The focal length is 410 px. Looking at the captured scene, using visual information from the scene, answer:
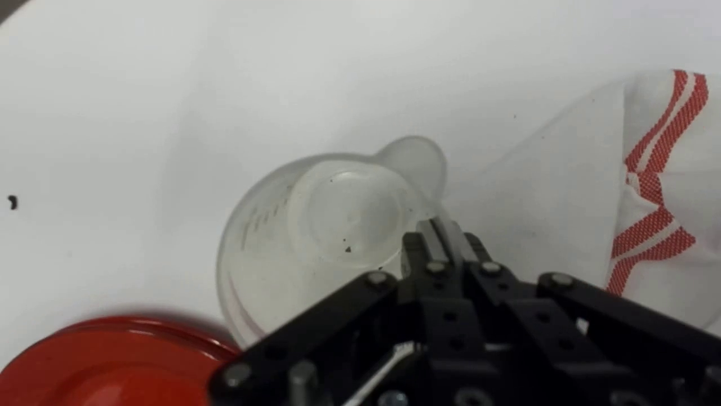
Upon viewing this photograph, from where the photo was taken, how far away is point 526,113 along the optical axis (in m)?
0.234

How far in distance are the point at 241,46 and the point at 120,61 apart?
7.6 cm

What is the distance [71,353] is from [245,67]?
22.1cm

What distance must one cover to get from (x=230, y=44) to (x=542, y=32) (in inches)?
6.82

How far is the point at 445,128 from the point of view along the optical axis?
238mm

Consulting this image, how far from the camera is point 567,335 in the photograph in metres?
0.094

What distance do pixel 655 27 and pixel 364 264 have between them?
0.644 ft

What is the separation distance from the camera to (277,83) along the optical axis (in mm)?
241

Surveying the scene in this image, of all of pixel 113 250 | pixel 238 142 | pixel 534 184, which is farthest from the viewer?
pixel 113 250

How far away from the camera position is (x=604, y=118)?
0.188 meters

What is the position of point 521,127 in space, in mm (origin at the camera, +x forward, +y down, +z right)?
(236, -43, 93)

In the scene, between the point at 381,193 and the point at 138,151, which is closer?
the point at 381,193

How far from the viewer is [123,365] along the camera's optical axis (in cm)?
28.2

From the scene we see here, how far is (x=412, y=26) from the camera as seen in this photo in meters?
0.227

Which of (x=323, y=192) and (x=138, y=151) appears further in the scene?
(x=138, y=151)

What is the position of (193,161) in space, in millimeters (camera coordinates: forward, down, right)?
(258, -26, -104)

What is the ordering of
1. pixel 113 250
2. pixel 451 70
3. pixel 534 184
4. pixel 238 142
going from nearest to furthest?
1. pixel 534 184
2. pixel 451 70
3. pixel 238 142
4. pixel 113 250

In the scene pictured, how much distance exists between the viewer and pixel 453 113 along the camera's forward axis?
23.6cm

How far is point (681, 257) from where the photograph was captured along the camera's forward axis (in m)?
0.221

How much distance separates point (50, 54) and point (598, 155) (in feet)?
1.017

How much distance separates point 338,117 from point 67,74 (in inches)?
6.64

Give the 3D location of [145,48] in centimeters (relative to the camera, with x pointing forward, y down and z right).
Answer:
(24.4, -9.1, -12.6)
